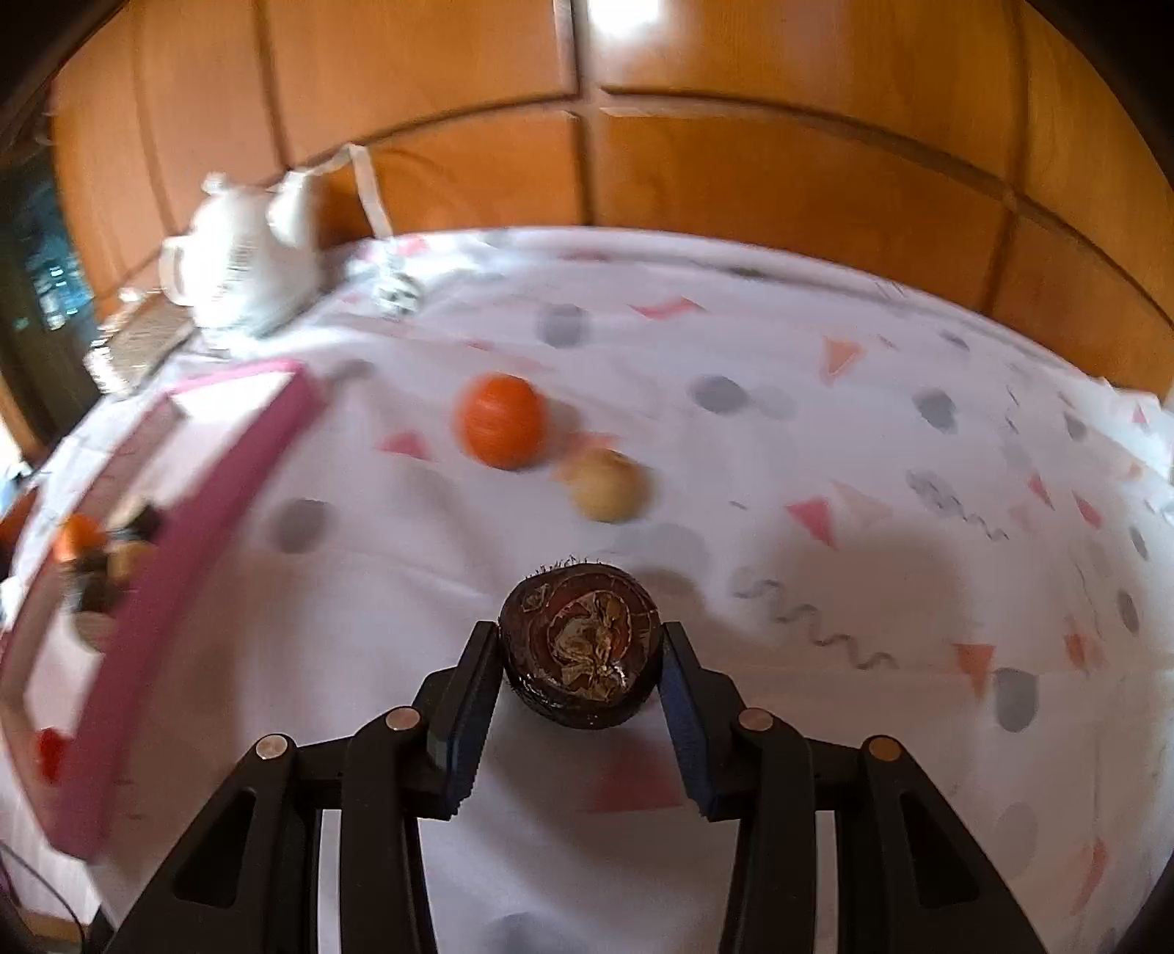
Input: The small yellow fruit at <609, 485> to the cloth at <902, 521>, how far? Roughly is fine.
Output: Around 0.13 meters.
Input: Looking at this photo, what's the depth of the small yellow fruit at <609, 485>? Roughly is fine.
Output: Around 0.16 meters.
Input: What's the dark round fruit at <577, 630>'s width? Roughly is fine.
Output: Around 0.04 meters.
Input: I need the width of the small yellow fruit at <609, 485>. Roughly is fine.
Output: Around 0.03 meters.
Input: camera to the cloth distance pls
Roughly is fine.
Output: Around 0.16 meters.
